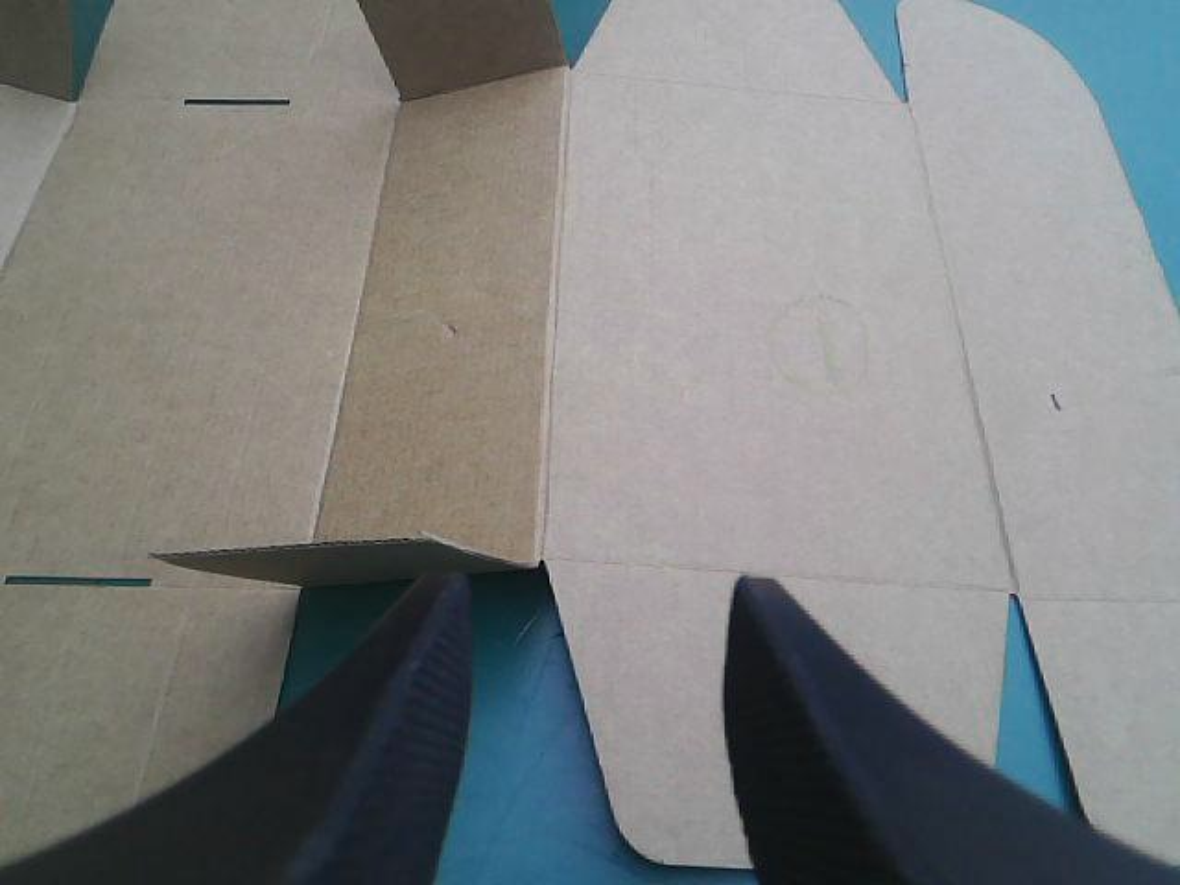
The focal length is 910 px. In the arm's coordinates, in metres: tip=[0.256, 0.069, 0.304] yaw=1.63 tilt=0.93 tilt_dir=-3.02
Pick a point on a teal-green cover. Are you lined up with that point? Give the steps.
Teal-green cover: at (524, 736)
Going straight down, the gripper lands at: (634, 848)
Offset right in the image ≈ -0.040 m
Offset up in the image ≈ 0.036 m
Image right, in the arm's axes = (cos(yaw), sin(yaw)) = (cos(1.63), sin(1.63)) = (-0.059, 0.998)
Image up, in the arm's axes = (-sin(yaw), cos(yaw)) = (-0.998, -0.059)
Move = offset right · image right + offset up · image up = -0.040 · (-0.059, 0.998) + 0.036 · (-0.998, -0.059) = (-0.034, -0.042) m
New position = tip + move = (0.256, 0.069) + (-0.034, -0.042) = (0.222, 0.027) m
Length of the move = √((-0.034)² + (-0.042)²) = 0.054 m
Lined up (within 0.02 m)? 0.054 ≥ 0.02, so no
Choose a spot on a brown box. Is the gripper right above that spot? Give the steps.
Brown box: at (740, 371)
Going straight down, the gripper lands at: (634, 848)
Offset right in the image ≈ 0.049 m
Offset up in the image ≈ 0.192 m
Image right, in the arm's axes = (cos(yaw), sin(yaw)) = (cos(1.63), sin(1.63)) = (-0.059, 0.998)
Image up, in the arm's axes = (-sin(yaw), cos(yaw)) = (-0.998, -0.059)
Move = offset right · image right + offset up · image up = 0.049 · (-0.059, 0.998) + 0.192 · (-0.998, -0.059) = (-0.195, 0.038) m
New position = tip + move = (0.256, 0.069) + (-0.195, 0.038) = (0.061, 0.107) m
Length of the move = √((-0.195)² + 0.038²) = 0.199 m
Lined up (within 0.02 m)? 0.199 ≥ 0.02, so no
